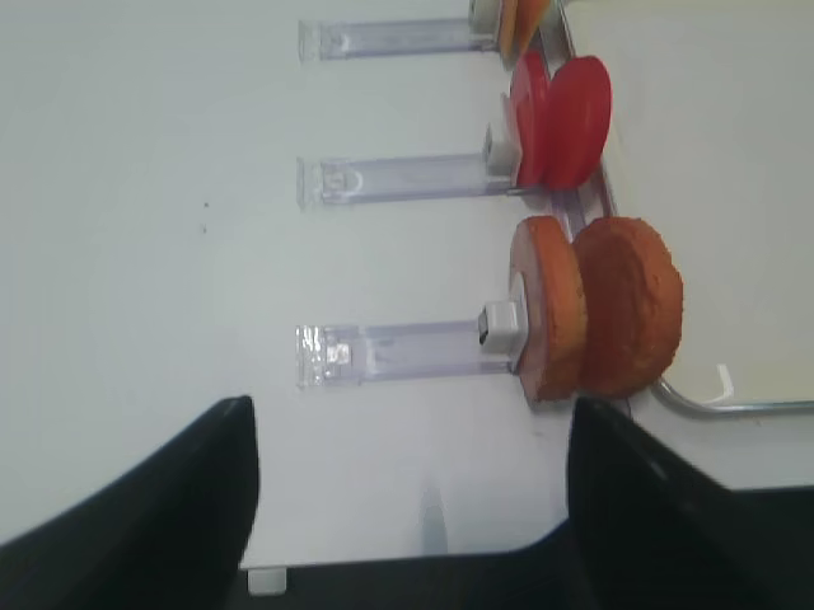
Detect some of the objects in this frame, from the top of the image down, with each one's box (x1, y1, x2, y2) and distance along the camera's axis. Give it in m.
white tray: [565, 0, 814, 412], 0.447 m
brown round disc: [497, 0, 519, 64], 0.473 m
clear plastic rail: [299, 18, 496, 62], 0.493 m
red round disc: [510, 51, 548, 187], 0.374 m
red round disc: [542, 56, 612, 189], 0.366 m
white plastic block: [482, 95, 521, 177], 0.397 m
clear plastic rail: [298, 154, 524, 210], 0.428 m
brown round disc: [510, 216, 586, 402], 0.288 m
brown round disc: [574, 217, 683, 398], 0.290 m
white plastic block: [478, 273, 528, 370], 0.332 m
clear plastic rail: [296, 320, 511, 388], 0.369 m

